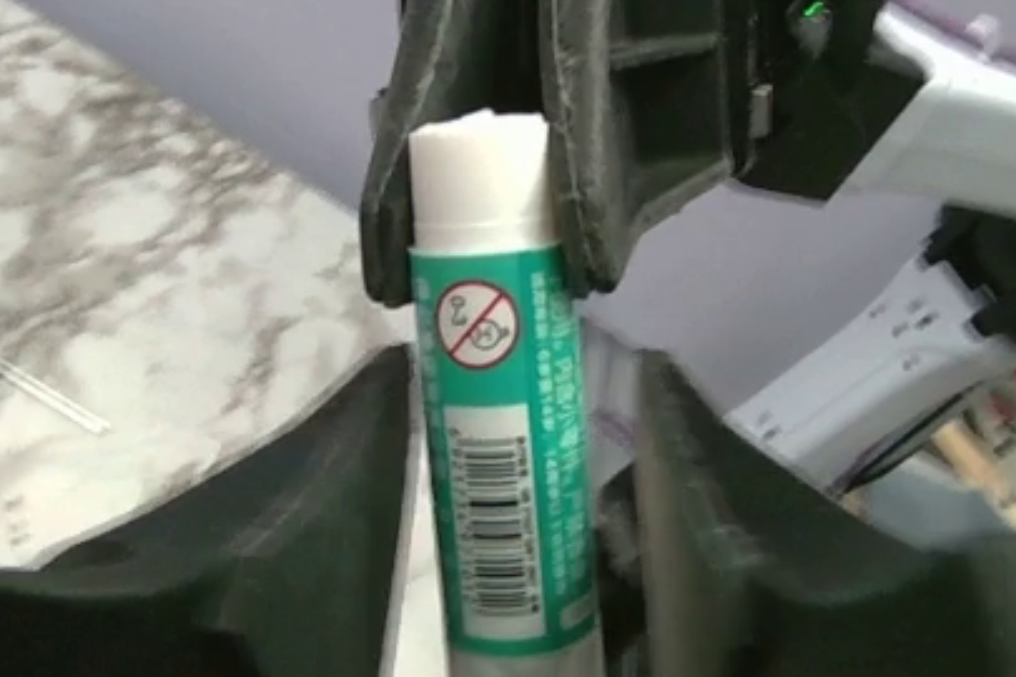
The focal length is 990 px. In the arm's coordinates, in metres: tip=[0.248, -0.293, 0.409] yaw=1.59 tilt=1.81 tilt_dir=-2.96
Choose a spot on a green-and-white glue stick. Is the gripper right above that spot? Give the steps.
Green-and-white glue stick: pixel (497, 322)
Where the gripper would land: below the image
Gap right in the image ~ -0.018 m
Gap up in the image ~ -0.028 m, after correcting for the viewing angle (in raw pixels, the point is above the landing spot)
Image right, in the arm's axes = (cos(yaw), sin(yaw)) = (cos(1.59), sin(1.59)) = (-0.019, 1.000)
Image up, in the arm's axes = (-sin(yaw), cos(yaw)) = (-1.000, -0.019)
Move = gap right * image right + gap up * image up = -0.018 * (-0.019, 1.000) + (-0.028) * (-1.000, -0.019) = (0.028, -0.017) m
Goal = tip + move = (0.248, -0.293) + (0.028, -0.017) = (0.276, -0.310) m
Length of the move = sqrt(0.028**2 + (-0.017)**2) = 0.033 m
Lined up (within 0.02 m)? 0.033 >= 0.02, so no
